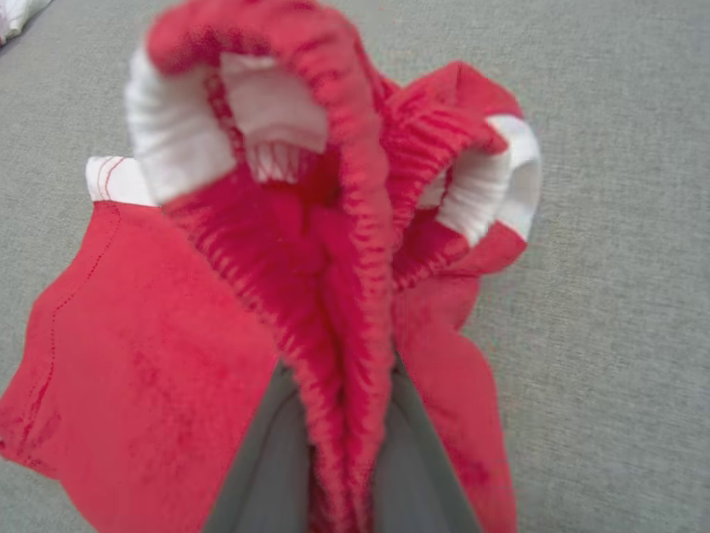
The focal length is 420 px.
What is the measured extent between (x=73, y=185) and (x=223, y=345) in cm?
17.0

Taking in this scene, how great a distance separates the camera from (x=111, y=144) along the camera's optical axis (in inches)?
10.17

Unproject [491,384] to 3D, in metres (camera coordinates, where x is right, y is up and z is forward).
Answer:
(0.048, -0.041, 0.150)

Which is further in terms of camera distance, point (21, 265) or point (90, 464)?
point (21, 265)

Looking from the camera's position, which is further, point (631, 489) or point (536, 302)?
point (536, 302)

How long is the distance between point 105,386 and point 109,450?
27 millimetres

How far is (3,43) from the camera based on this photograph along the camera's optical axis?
1.198 feet

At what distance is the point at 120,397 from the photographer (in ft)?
0.560

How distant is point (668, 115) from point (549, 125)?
0.049m

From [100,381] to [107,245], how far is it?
73 mm

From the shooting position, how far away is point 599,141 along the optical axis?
0.627ft

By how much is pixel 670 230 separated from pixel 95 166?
27.2cm

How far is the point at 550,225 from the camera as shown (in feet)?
0.585

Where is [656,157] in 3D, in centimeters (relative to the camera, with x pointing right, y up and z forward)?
(12.6, 4.6, 18.3)

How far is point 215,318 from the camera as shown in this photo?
0.577 ft

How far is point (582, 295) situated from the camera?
0.165 meters

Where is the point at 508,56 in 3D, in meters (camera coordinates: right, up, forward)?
(0.079, 0.109, 0.224)

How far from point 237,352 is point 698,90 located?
0.232 metres

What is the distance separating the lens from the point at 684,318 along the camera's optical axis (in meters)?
0.155

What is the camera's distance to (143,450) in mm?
158

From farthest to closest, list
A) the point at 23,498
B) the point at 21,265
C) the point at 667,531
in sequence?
1. the point at 21,265
2. the point at 23,498
3. the point at 667,531

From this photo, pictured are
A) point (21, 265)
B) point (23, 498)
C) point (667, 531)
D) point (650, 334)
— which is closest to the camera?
point (667, 531)

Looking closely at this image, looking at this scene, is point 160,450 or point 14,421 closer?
point 160,450
